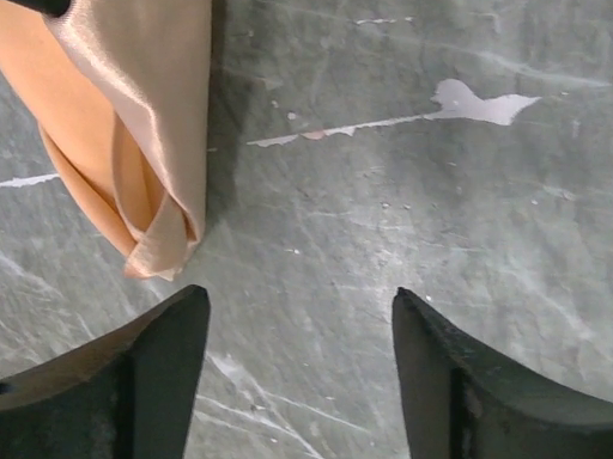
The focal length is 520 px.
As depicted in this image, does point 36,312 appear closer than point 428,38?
No

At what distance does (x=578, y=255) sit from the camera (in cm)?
17.7

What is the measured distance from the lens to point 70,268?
0.307m

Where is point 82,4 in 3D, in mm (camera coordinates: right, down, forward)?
(-65, -66, 151)

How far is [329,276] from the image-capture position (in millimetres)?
226

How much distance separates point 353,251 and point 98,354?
0.449ft

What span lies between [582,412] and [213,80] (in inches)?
7.71

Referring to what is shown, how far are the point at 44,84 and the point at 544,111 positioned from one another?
213 millimetres

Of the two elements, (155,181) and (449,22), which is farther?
(155,181)

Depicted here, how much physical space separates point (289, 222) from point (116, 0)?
0.356ft

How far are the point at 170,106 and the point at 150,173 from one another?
0.169 feet

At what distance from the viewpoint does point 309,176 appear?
21.5 centimetres

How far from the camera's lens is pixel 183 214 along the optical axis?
218 mm

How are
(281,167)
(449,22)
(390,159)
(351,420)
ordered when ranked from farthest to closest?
(351,420) → (281,167) → (390,159) → (449,22)

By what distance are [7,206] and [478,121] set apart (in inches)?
10.93

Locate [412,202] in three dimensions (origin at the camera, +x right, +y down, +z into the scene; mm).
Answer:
(41, -10, 198)

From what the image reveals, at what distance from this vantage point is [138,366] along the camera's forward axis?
0.303 feet

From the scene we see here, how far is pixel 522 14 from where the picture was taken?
0.162 meters

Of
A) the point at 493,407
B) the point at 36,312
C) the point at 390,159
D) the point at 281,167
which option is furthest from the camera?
the point at 36,312

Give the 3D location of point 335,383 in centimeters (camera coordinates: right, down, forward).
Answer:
(1.4, 7.3, 24.4)

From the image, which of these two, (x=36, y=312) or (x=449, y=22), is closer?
(x=449, y=22)

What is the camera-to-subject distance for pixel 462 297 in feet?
0.661

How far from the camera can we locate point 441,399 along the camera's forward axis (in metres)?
0.087
